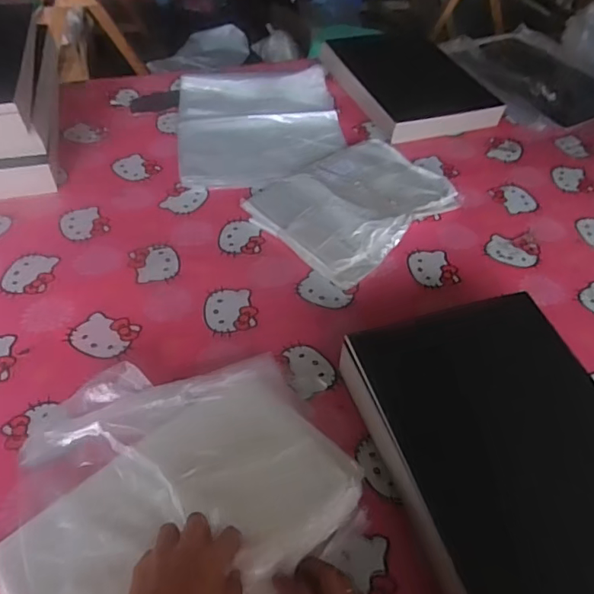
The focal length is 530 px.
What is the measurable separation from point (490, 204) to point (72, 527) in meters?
0.82

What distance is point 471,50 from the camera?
125.2 cm

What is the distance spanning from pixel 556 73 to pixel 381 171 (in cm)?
55.0

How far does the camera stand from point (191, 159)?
100.6cm

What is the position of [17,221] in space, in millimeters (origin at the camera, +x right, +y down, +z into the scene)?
(-468, -125, 878)

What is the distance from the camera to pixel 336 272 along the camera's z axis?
804 mm

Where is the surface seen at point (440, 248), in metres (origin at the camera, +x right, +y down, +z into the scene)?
(0.237, -0.080, 0.865)

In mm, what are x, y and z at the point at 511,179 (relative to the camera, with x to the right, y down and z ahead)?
(417, -229, 1021)

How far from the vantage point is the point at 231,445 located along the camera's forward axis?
60.0 centimetres

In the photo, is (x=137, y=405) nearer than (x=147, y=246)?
Yes

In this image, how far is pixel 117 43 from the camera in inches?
83.06

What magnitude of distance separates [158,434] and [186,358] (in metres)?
0.13

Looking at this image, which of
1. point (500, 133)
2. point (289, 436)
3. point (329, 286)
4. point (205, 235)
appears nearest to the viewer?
point (289, 436)

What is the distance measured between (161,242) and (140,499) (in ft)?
1.40

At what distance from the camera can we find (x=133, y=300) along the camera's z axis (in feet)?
2.51

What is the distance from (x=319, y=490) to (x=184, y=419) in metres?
0.17

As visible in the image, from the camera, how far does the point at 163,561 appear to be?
0.45 meters

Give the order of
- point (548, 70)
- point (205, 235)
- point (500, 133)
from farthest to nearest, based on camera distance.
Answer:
1. point (548, 70)
2. point (500, 133)
3. point (205, 235)

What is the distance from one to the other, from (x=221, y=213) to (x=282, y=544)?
55.0 centimetres

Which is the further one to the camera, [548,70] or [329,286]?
[548,70]

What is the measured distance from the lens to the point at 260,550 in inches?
21.00

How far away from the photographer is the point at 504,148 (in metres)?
1.08

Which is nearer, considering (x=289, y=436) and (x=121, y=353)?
(x=289, y=436)
